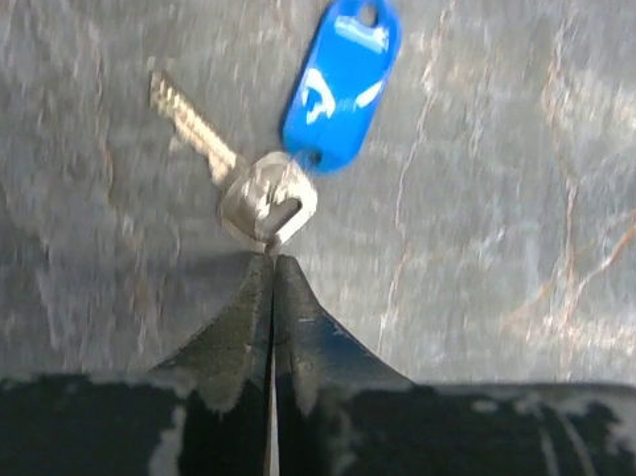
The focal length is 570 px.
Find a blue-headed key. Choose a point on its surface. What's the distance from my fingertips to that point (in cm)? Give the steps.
Where the fingertips would meet: pixel (273, 269), depth ≈ 14.9 cm
Blue-headed key: pixel (356, 44), depth ≈ 14.9 cm
Forward = object depth - fingertip depth = 14.9 - 14.9 = 0.0 cm
Right of the fingertips ≈ 2.1 cm
Down from the fingertips ≈ -5.9 cm
Distance = √(forward² + right² + down²) = √(0.0² + 2.1² + (-5.9)²) = 6.3 cm
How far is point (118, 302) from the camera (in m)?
0.15
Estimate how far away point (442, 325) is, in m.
0.17
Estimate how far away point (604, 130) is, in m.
0.17
